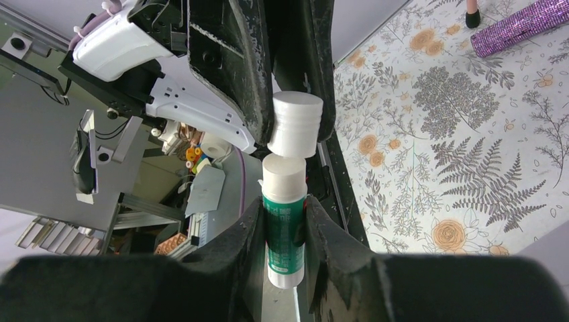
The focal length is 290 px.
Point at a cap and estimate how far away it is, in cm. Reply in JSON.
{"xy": [296, 124], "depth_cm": 10.5}
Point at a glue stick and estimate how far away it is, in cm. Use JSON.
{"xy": [284, 229], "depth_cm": 12.6}
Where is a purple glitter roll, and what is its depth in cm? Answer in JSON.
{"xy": [521, 23], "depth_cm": 37.6}
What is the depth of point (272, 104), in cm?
10.7
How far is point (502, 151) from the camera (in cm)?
36.4
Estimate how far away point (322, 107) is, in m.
0.11
